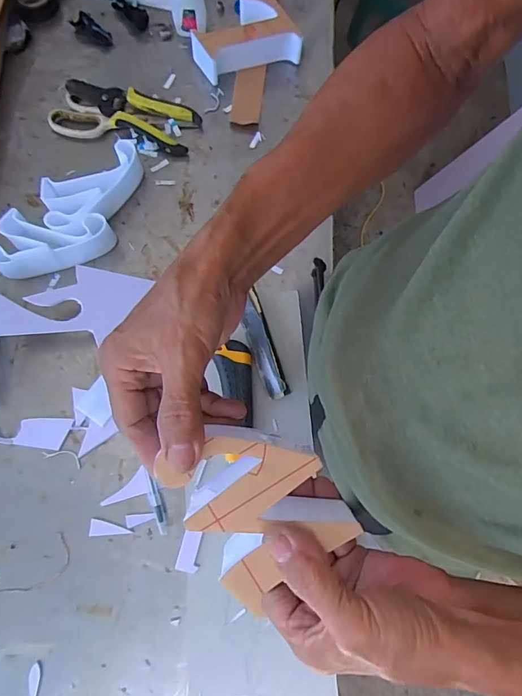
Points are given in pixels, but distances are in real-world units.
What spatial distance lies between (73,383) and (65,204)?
0.675 ft

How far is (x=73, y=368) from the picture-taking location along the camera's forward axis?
497 millimetres

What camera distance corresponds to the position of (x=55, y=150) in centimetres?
57.2

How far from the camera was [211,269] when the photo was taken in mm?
257

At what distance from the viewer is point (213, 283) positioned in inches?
10.13

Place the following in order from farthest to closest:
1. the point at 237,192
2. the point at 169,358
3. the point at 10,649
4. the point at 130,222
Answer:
1. the point at 130,222
2. the point at 10,649
3. the point at 237,192
4. the point at 169,358

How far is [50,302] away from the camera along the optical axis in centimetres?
48.4

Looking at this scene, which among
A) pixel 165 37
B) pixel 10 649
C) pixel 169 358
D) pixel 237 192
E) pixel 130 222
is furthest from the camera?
pixel 165 37

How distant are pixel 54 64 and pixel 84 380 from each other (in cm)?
44.5

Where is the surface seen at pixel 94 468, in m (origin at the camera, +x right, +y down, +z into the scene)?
(-0.177, 0.128, 0.467)

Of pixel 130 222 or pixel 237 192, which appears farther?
pixel 130 222

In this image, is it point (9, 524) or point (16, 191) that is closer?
point (9, 524)

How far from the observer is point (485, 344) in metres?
0.245

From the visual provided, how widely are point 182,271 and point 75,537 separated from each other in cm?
33.9

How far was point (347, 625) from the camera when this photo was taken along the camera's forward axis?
0.224 m

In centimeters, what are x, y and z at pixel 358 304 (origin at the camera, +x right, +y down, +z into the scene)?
(7.5, -3.4, 34.4)

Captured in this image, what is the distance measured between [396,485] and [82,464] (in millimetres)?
330

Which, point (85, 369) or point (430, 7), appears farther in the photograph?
point (85, 369)

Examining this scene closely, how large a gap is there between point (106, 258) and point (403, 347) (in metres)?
0.389

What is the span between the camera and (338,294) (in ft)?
1.333

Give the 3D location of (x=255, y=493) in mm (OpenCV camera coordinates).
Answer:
(-3, 83, 252)

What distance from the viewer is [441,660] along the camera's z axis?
226 mm

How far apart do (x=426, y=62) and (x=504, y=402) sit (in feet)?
0.754
